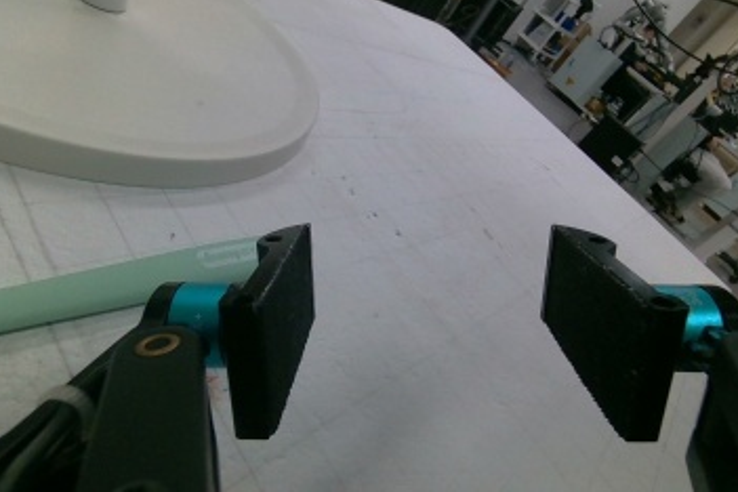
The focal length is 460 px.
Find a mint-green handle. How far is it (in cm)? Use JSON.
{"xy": [104, 289], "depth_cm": 11.6}
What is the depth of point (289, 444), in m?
0.121
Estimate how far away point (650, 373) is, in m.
0.070
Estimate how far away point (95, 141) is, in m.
0.141
